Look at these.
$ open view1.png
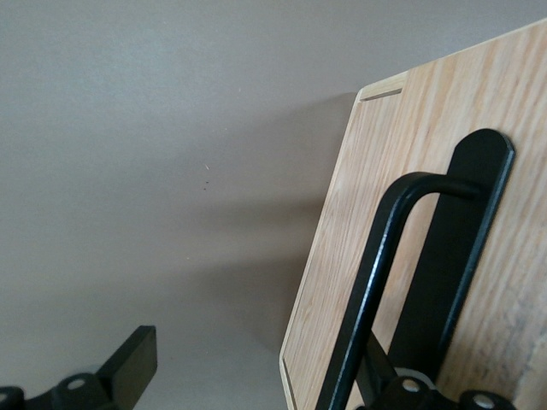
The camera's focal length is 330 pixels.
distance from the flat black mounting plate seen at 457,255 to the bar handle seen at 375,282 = 46 mm
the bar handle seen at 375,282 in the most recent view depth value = 120 mm
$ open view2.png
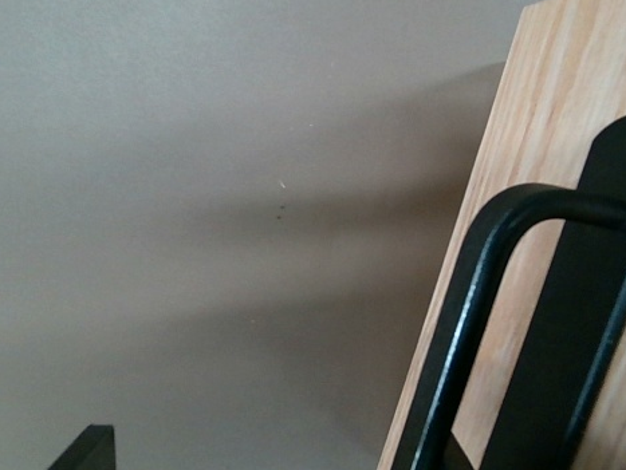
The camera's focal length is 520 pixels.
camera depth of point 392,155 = 373 mm
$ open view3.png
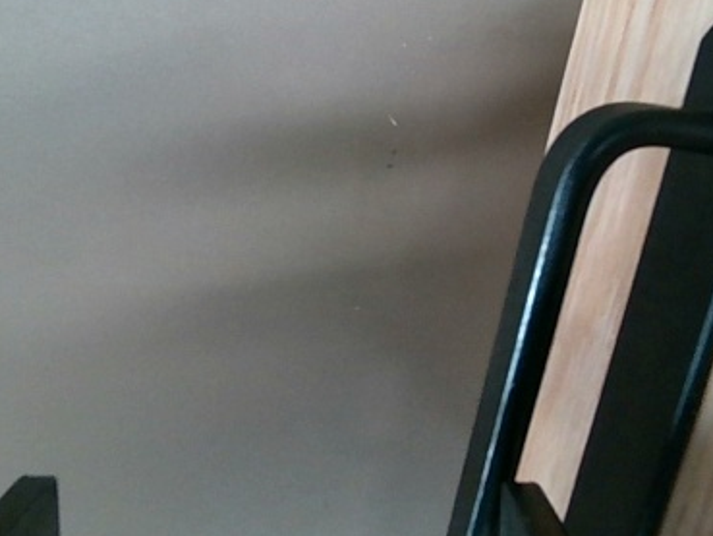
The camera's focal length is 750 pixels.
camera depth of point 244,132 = 375 mm
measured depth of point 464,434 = 459 mm
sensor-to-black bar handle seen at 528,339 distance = 144 mm
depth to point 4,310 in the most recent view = 387 mm
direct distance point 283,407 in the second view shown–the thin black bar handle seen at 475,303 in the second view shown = 321 mm
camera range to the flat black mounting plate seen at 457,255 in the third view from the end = 140 mm
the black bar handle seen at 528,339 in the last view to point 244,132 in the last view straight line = 261 mm
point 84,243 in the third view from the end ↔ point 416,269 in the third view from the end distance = 331 mm
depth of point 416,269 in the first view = 164 mm
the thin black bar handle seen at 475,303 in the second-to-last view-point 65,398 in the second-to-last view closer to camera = the thin black bar handle seen at 475,303 in the second-to-last view
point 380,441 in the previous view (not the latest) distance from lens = 434 mm
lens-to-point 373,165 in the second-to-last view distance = 373 mm
